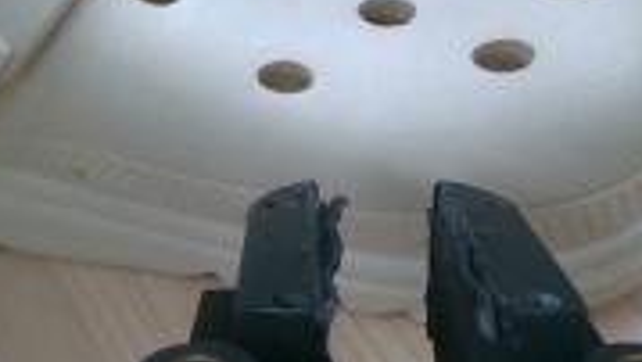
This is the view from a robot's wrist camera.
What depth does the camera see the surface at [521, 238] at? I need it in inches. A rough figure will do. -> 3 inches
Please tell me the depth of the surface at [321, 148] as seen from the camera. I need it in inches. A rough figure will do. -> 5 inches
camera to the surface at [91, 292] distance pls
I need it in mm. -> 192 millimeters
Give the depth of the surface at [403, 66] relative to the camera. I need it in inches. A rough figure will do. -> 4 inches
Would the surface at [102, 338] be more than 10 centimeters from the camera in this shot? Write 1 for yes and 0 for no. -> 1
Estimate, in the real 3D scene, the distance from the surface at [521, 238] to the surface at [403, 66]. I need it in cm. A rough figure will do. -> 4 centimeters
